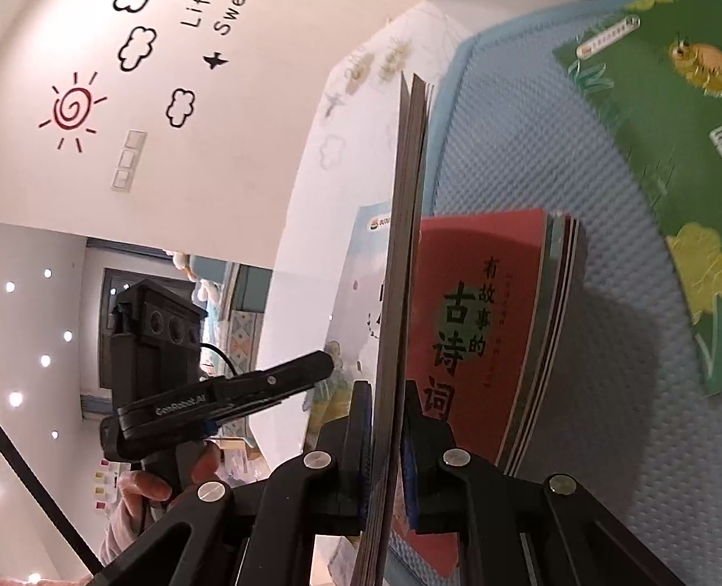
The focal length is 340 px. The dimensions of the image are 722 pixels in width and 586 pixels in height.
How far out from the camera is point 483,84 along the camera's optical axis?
222mm

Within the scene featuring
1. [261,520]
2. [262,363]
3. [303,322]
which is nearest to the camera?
[261,520]

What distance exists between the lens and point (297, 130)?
1321 mm

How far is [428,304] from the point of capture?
206 mm

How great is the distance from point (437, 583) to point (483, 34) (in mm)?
446

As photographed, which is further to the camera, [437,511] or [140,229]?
[140,229]

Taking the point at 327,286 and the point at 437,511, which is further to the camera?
the point at 327,286

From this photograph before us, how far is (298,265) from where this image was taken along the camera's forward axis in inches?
20.30

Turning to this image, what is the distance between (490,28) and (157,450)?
1.382 ft

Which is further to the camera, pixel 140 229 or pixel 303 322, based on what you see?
pixel 140 229

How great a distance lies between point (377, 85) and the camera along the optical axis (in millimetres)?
404

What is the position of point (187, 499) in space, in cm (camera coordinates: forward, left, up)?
(6.0, 4.0, -4.6)

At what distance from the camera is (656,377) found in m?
0.10

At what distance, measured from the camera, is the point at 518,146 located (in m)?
0.19

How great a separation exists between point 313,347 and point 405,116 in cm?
34.7

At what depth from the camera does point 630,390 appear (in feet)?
0.36

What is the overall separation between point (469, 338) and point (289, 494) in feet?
0.44

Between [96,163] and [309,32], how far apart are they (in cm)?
108.9

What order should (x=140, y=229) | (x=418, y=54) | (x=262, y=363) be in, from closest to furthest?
(x=418, y=54)
(x=262, y=363)
(x=140, y=229)

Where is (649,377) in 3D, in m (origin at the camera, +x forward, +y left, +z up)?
(0.104, -0.123, -0.035)

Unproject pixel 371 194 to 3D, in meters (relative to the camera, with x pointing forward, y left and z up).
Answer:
(0.362, -0.011, 0.107)

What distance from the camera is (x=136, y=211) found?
3.595 ft

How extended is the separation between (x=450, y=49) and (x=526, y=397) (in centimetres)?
32.4
